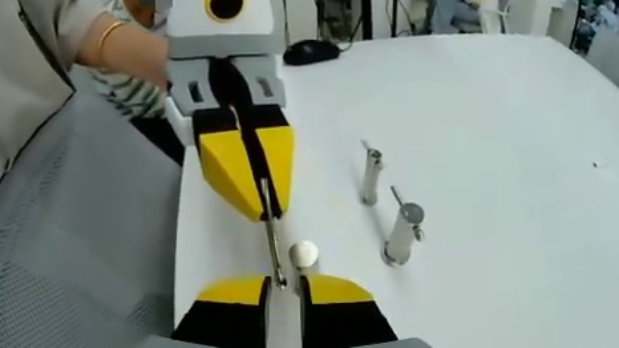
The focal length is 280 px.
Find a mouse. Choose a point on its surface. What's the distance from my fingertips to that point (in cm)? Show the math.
Where the fingertips would meet: at (283, 280), depth ≈ 12.5 cm
Mouse: at (307, 52), depth ≈ 50.2 cm
Forward = object depth - fingertip depth = 50.2 - 12.5 = 37.7 cm
Right of the fingertips ≈ 5.6 cm
Down from the fingertips ≈ -24.8 cm
Straight-line distance = sqrt(forward^2 + right^2 + down^2) = sqrt(37.7^2 + 5.6^2 + (-24.8)^2) = 45.5 cm
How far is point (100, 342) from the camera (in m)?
0.18
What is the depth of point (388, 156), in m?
0.31
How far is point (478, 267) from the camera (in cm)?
18.8
